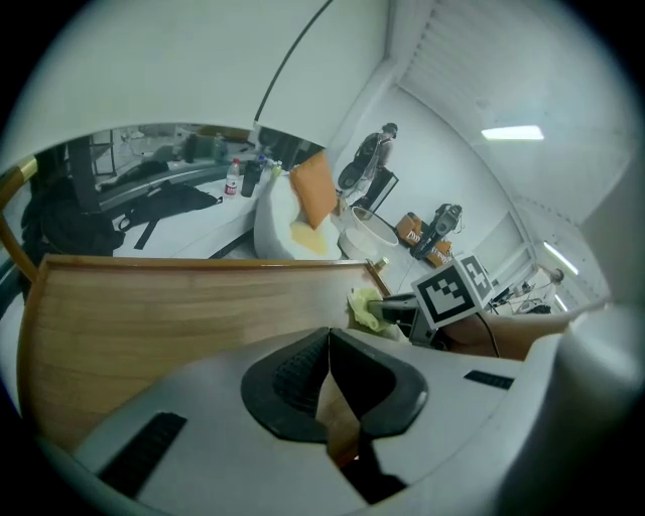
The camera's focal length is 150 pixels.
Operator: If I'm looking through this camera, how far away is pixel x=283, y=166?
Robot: The camera is 152 cm from pixel x=283, y=166.
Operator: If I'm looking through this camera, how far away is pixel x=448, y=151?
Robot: The camera is 225 cm from pixel x=448, y=151.
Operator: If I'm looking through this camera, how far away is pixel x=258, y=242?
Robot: The camera is 91 cm from pixel x=258, y=242.
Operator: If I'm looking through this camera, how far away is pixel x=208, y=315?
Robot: The camera is 15 cm from pixel x=208, y=315.
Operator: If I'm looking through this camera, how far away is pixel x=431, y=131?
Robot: The camera is 215 cm from pixel x=431, y=131.
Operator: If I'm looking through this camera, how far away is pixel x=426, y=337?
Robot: The camera is 16 cm from pixel x=426, y=337.
